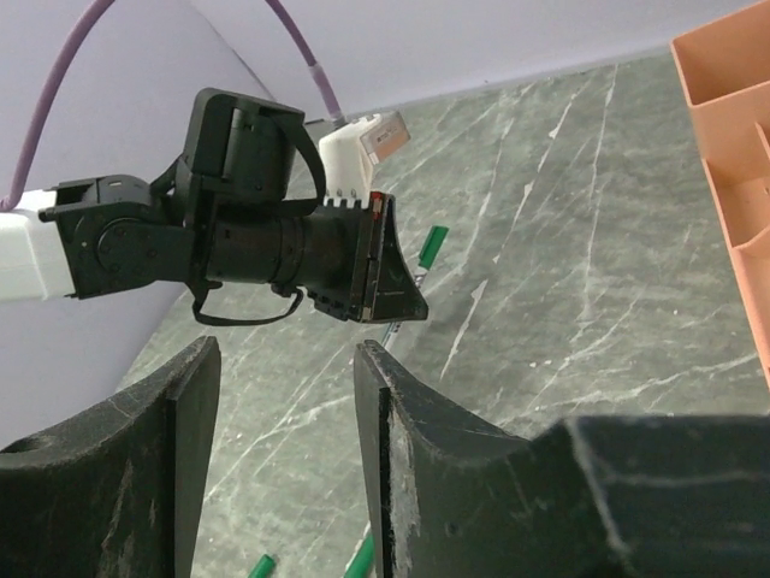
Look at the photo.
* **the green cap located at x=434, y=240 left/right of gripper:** right
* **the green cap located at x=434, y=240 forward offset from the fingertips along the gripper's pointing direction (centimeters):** 26.9
